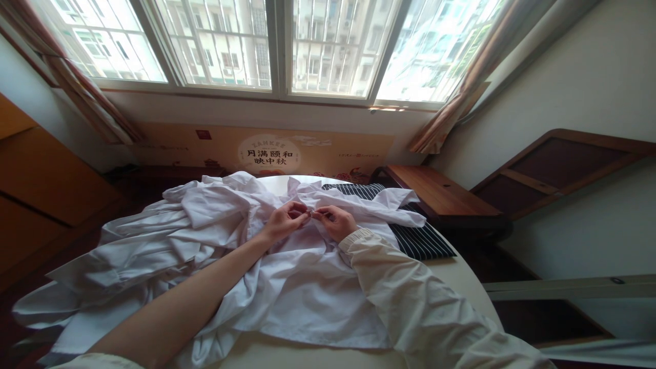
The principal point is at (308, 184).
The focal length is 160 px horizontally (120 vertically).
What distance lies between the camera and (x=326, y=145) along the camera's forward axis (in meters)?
1.40

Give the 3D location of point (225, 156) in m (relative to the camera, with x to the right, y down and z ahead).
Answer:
(-0.743, -0.338, 1.450)

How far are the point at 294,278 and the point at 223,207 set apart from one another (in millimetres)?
261

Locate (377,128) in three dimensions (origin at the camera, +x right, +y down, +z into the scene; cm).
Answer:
(56.1, -61.0, 133.1)

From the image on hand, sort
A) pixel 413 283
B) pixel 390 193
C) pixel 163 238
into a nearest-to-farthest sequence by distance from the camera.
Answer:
pixel 413 283, pixel 163 238, pixel 390 193

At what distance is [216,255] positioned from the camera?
35.9 centimetres

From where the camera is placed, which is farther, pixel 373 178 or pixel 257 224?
pixel 373 178

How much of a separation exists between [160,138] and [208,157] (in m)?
0.37

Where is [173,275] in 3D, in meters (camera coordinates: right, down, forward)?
(-0.251, 0.222, 0.301)

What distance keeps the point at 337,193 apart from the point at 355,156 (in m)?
1.09

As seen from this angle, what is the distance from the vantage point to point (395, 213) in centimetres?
44.5

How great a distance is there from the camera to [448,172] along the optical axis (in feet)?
4.29

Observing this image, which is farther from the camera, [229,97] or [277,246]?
[229,97]

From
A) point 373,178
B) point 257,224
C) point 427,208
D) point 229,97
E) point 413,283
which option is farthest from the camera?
point 373,178

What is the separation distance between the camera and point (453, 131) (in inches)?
50.56

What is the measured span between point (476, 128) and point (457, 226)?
1.01 metres

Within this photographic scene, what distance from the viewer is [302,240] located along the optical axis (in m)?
0.41

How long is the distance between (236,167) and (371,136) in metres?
1.26

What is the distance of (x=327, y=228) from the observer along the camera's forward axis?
0.39m

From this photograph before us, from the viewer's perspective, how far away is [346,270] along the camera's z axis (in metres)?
0.33

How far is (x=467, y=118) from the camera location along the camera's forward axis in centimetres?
121.6

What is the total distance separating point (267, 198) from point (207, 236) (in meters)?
0.18
